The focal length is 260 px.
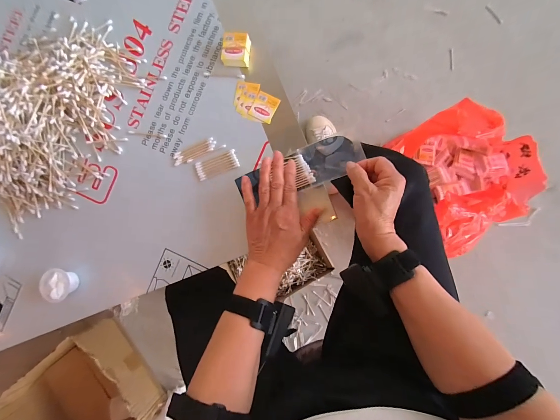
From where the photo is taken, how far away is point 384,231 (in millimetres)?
314

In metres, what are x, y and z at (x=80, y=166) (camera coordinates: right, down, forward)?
(-0.358, -0.079, 0.460)

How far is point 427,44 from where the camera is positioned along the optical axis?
2.774 ft

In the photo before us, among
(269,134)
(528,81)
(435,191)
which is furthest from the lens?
(528,81)

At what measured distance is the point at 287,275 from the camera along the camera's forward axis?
31.28 inches

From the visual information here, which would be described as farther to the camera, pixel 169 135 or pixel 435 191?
pixel 435 191

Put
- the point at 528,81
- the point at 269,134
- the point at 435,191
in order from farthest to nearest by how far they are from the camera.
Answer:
1. the point at 528,81
2. the point at 435,191
3. the point at 269,134

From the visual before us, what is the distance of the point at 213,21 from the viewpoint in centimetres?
44.6

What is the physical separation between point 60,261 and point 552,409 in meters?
0.664

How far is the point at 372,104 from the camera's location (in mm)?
859

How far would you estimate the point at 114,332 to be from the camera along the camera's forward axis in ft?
2.663

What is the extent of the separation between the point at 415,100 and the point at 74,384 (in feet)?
5.035

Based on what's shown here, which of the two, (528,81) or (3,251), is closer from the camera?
(3,251)

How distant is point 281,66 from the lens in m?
0.870

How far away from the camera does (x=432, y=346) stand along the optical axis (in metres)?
0.267

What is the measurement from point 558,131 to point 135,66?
1.180 meters

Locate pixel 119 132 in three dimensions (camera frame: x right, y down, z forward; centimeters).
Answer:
(-28.6, -13.9, 45.5)

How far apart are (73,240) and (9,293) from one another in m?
0.156

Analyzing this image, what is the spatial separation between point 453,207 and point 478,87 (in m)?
0.522

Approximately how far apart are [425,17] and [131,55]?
36.27 inches

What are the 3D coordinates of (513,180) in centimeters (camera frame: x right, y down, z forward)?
(61.3, -7.8, 67.0)

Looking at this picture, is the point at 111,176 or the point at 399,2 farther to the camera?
the point at 399,2

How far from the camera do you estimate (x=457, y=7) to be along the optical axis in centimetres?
83.9
